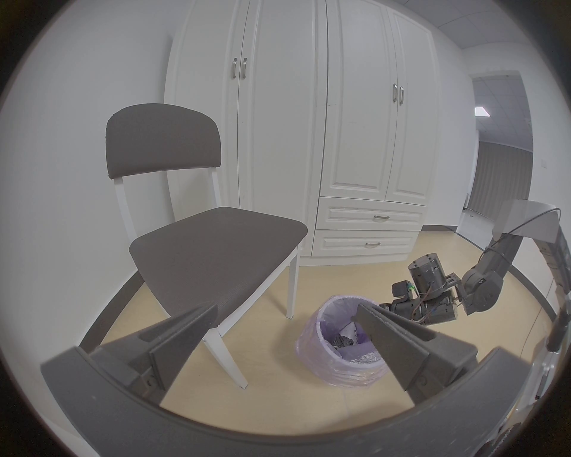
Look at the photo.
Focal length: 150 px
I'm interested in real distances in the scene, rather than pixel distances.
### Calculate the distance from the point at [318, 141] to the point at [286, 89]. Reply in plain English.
A straight line from the point at [318, 141] to the point at [286, 89] would be 28 centimetres long.

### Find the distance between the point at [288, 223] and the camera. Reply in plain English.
The point at [288, 223] lies at roughly 43 centimetres from the camera.

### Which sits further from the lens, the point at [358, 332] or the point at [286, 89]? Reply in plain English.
Comparing the point at [286, 89] with the point at [358, 332], the object at greater depth is the point at [286, 89].

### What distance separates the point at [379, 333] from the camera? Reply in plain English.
In camera coordinates, the point at [379, 333] has a depth of 6 centimetres.

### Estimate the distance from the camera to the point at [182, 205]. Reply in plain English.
In this image, the depth of the point at [182, 205] is roughly 73 centimetres.

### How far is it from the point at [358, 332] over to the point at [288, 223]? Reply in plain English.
The estimated distance from the point at [288, 223] to the point at [358, 332] is 43 centimetres.

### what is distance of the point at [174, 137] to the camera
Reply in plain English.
In this image, the depth of the point at [174, 137] is roughly 36 centimetres.

